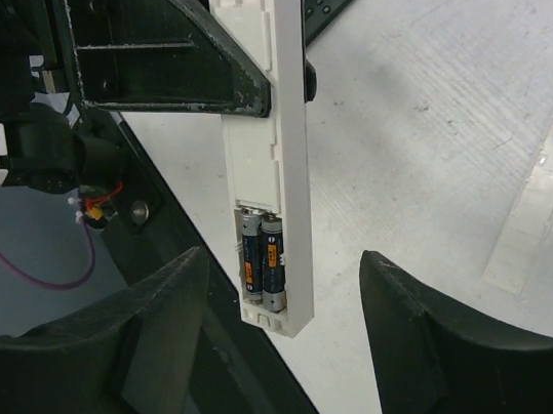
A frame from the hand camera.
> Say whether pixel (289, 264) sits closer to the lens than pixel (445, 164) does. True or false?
True.
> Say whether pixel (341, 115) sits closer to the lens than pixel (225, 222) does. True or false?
True.
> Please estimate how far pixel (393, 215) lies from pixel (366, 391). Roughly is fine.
About 17 cm.
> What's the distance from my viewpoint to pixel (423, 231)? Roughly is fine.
About 35 cm.
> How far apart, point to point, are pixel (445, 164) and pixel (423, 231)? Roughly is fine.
About 6 cm.
